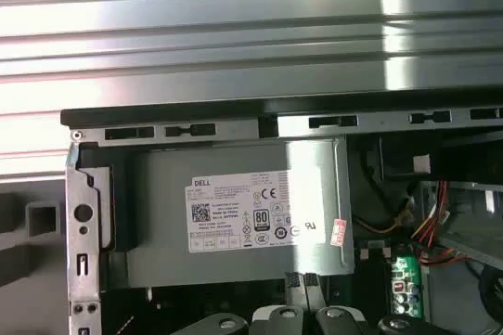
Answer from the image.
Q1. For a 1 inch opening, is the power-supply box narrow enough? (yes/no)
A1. No.

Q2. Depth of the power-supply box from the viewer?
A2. 8.2 inches.

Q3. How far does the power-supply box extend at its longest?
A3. 4.7 inches.

